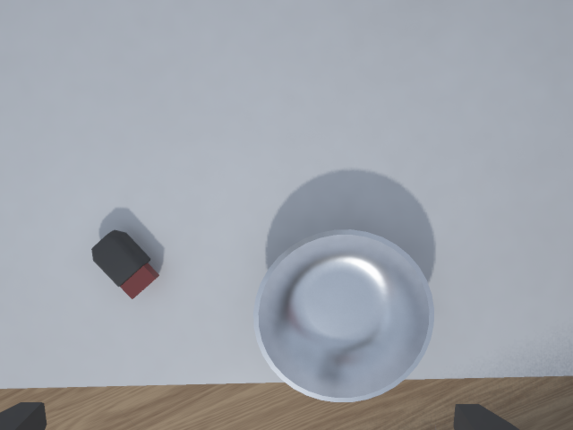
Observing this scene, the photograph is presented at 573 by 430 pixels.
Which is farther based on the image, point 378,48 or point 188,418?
point 188,418

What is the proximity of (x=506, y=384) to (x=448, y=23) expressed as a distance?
238mm

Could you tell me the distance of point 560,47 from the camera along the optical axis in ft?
0.770

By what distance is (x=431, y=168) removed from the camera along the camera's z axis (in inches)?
9.64

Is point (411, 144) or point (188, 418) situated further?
point (188, 418)

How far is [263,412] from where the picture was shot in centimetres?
26.8

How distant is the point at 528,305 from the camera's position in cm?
25.5

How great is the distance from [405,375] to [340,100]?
17.2 centimetres

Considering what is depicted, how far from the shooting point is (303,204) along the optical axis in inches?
9.80

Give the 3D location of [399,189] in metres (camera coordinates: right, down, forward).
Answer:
(0.072, -0.016, 0.247)

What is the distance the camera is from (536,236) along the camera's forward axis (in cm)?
24.9

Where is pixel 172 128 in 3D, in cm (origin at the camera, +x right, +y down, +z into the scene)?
(-7.2, -5.4, 24.4)

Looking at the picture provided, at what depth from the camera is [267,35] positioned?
0.775 ft

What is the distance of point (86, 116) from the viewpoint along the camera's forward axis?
9.60 inches

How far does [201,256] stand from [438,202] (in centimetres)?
15.7

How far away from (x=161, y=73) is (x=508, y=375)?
0.989 ft

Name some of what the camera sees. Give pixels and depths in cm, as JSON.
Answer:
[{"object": "bowl", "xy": [344, 315], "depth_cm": 25.4}, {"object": "plug", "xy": [124, 262], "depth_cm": 24.0}]
